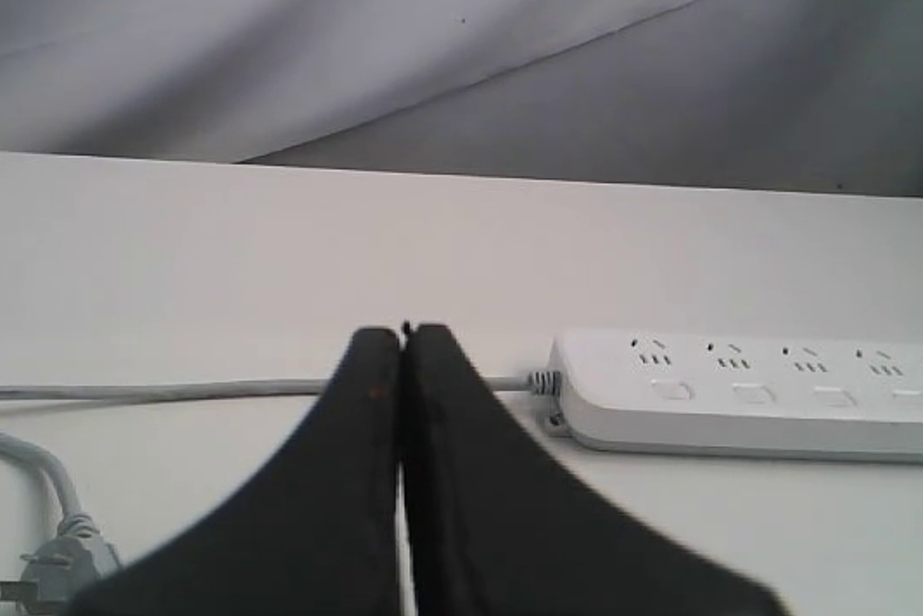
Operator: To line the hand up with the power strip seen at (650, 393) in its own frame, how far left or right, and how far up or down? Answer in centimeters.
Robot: 12.4 cm right and 16.5 cm down.
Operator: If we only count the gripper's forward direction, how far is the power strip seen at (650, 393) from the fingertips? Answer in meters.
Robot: 0.255 m.
